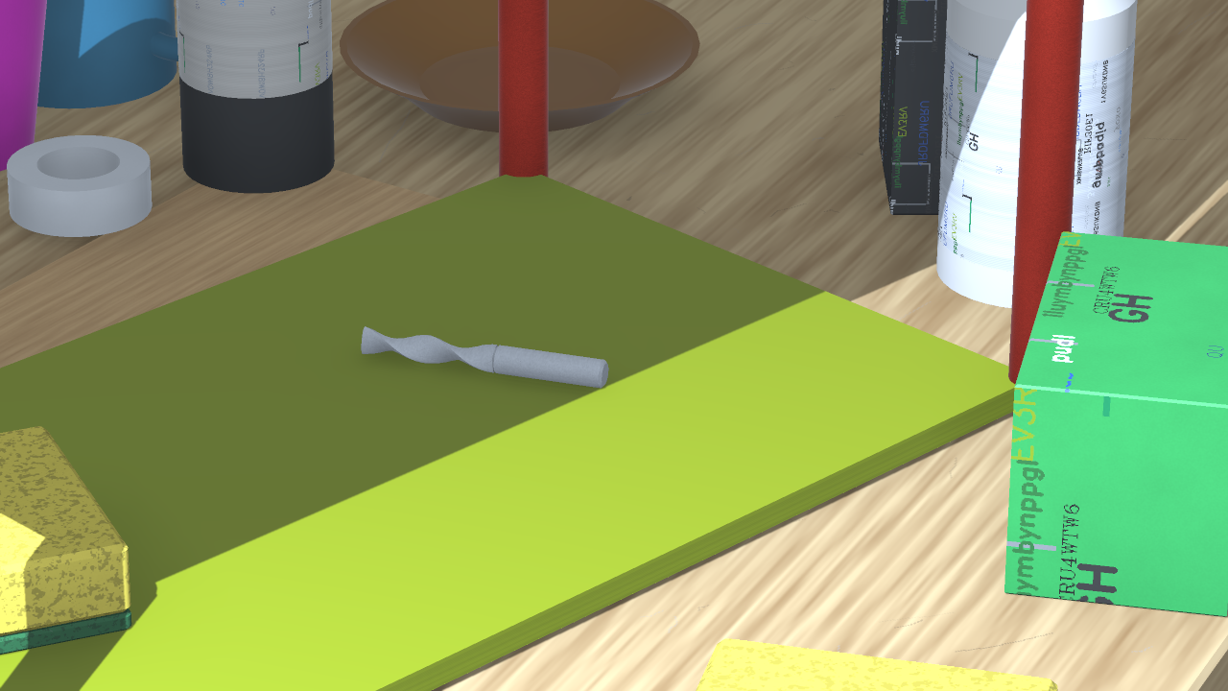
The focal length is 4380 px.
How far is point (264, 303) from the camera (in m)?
1.598
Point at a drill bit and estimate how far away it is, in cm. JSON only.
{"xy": [494, 358], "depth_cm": 154.0}
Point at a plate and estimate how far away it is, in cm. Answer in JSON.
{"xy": [462, 56], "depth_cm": 183.7}
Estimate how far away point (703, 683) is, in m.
1.305
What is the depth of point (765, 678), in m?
1.308
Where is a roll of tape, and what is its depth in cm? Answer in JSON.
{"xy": [79, 185], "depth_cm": 166.9}
